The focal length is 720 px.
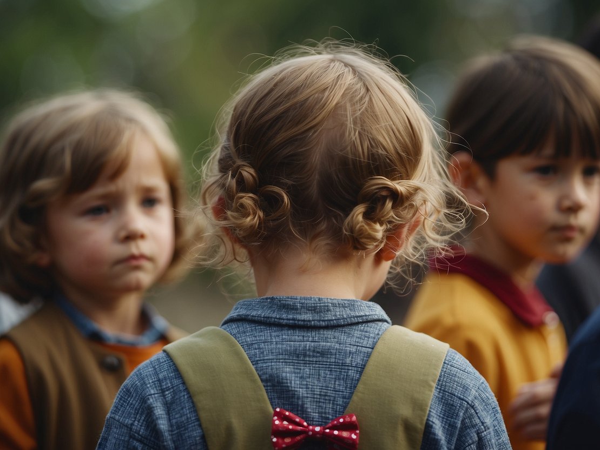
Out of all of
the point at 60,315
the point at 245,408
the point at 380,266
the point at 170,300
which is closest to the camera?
the point at 245,408

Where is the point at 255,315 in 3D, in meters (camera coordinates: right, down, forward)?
(-0.11, 0.22, 1.70)

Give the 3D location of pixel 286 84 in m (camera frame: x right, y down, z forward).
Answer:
(-0.03, -0.35, 1.78)

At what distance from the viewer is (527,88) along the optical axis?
112 inches

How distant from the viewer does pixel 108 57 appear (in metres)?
11.9

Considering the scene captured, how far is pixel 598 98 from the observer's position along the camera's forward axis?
2.86m

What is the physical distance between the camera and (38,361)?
8.10 ft

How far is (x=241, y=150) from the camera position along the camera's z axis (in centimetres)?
179

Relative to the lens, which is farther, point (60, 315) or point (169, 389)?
point (60, 315)

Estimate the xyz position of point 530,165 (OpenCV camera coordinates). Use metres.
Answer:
(0.88, -0.23, 2.72)

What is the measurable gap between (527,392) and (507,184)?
803mm

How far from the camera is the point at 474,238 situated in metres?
2.92

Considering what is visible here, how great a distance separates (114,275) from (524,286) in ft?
5.43

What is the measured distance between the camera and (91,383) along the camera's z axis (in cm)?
255

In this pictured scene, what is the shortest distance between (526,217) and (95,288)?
1.64m

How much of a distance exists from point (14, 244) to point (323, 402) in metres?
1.59

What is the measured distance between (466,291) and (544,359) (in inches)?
16.1

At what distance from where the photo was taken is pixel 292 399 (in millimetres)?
1594

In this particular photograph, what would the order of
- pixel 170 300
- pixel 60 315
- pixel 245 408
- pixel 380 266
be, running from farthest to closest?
1. pixel 170 300
2. pixel 60 315
3. pixel 380 266
4. pixel 245 408

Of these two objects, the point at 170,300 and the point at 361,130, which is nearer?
the point at 361,130

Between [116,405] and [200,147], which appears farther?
[200,147]

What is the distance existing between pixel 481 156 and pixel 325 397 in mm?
1574

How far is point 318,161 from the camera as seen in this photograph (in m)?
1.69
